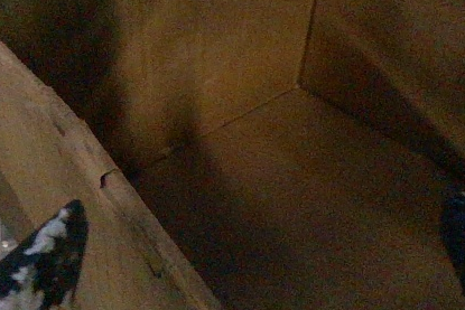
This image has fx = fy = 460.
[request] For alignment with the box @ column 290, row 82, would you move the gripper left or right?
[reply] Looks like right.
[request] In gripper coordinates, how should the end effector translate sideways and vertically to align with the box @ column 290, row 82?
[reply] Shift 2.1 inches to the right and 5.6 inches down.
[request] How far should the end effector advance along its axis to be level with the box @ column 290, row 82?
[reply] Approximately 13.6 inches.
